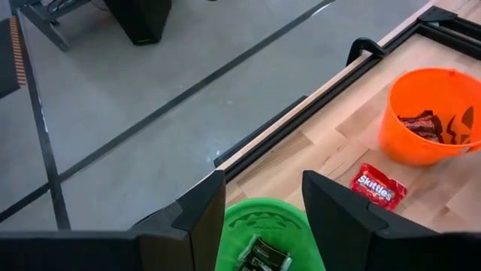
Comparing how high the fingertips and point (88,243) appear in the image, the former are higher.
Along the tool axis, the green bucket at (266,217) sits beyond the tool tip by 0.197 meters.
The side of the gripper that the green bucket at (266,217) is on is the right.
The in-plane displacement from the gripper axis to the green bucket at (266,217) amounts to 0.024 meters to the right and 0.175 meters down.
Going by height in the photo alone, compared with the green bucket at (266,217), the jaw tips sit higher.
